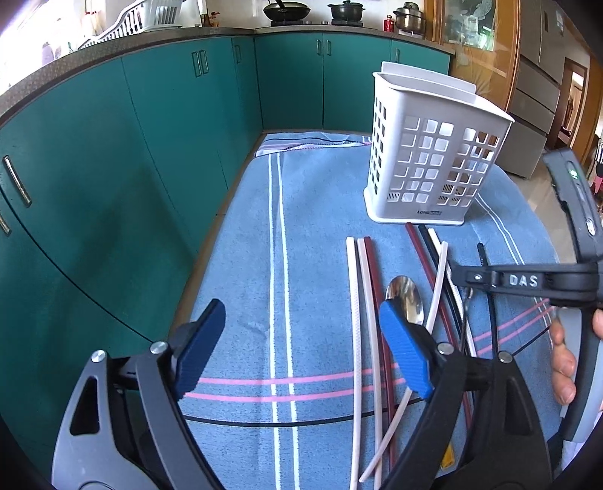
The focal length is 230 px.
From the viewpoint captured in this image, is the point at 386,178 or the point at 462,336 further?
the point at 386,178

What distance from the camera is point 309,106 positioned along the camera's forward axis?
1.362 metres

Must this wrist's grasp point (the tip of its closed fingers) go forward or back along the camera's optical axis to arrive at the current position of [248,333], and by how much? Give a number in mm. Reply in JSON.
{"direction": "forward", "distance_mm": 47}

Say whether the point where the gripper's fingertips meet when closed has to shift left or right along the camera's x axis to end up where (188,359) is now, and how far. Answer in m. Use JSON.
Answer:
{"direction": "left", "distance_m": 0.040}

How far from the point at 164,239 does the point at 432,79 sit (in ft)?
2.275

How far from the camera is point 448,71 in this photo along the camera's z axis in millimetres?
1017

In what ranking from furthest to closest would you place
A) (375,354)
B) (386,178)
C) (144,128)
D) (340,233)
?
(144,128), (340,233), (386,178), (375,354)

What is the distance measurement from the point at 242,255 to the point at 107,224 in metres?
0.376

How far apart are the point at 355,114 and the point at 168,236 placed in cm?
136.8

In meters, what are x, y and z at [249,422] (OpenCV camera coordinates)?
(-0.038, 0.134, 0.127)

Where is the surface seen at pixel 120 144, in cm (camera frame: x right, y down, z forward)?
(-40.2, -21.1, 36.5)

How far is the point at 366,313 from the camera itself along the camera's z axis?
0.612ft

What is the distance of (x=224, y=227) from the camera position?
10.18 inches

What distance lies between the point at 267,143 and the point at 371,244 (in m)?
0.274

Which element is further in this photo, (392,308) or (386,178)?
(386,178)

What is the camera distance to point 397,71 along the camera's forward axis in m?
0.180

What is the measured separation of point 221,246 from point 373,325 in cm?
17.1

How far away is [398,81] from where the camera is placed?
7.27 inches

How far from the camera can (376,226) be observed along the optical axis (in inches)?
9.99

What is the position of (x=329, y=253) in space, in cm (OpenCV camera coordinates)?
(2.8, 1.4, 23.1)

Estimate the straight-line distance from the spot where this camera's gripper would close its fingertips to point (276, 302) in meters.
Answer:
0.073

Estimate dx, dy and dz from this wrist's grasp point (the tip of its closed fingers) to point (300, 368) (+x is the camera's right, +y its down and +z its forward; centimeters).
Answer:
(-0.1, 6.4, 2.7)

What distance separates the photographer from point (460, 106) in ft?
0.451

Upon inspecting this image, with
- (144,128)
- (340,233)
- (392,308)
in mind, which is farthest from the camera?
(144,128)

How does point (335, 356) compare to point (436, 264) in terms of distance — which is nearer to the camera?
point (335, 356)

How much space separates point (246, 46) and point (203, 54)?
519 mm

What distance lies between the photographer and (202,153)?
2.487ft
